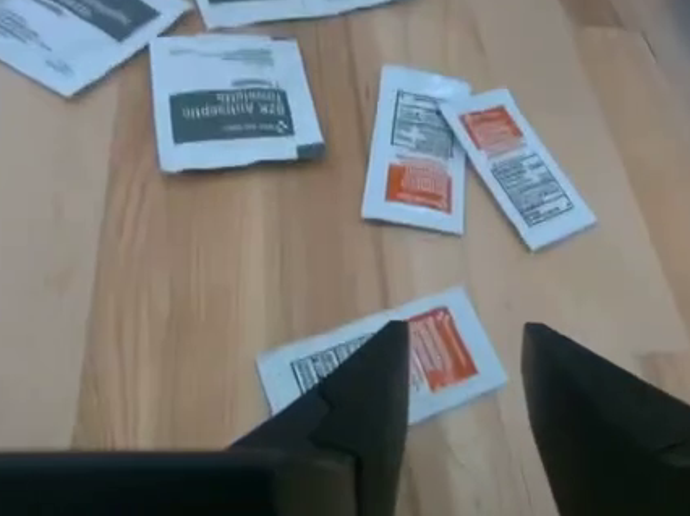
1. in the frame, does the orange-red label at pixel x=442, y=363 sit left or right of the white packet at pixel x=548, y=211?
left
2. To put the orange-red label at the white packet, which way in the frame must it move? Answer with up or down.
up
3. Would a 4 centimetres advance along the gripper axis leave the fingertips short of the level of the white packet?
yes
